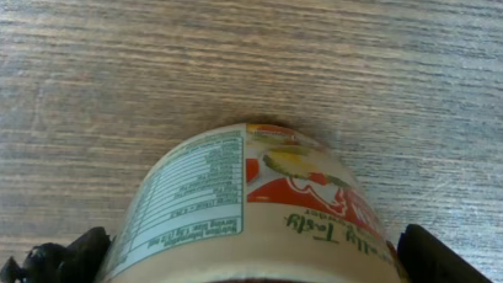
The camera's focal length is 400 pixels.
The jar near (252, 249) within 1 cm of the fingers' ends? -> No.
